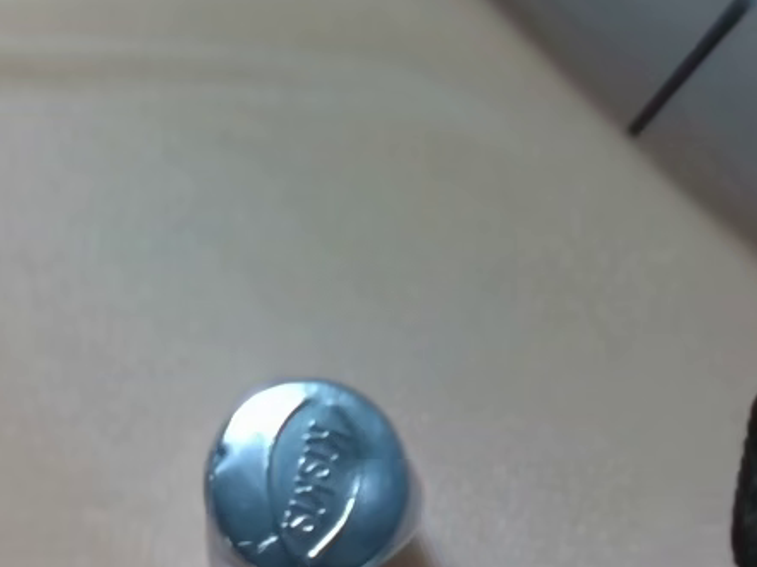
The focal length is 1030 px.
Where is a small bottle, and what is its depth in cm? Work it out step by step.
Position in the image: (314, 499)
Opposite edges: (208, 512), (408, 462)
Size in pixels = sqrt((408 - 208)^2 + (512 - 462)^2) = 206 px
Real size: about 3.2 cm
Depth = focal length * real size / size in pixels = 1030 * 3.2 / 206 = 16.0 cm
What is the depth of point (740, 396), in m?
0.26
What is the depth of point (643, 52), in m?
0.29
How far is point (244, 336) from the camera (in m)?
0.25
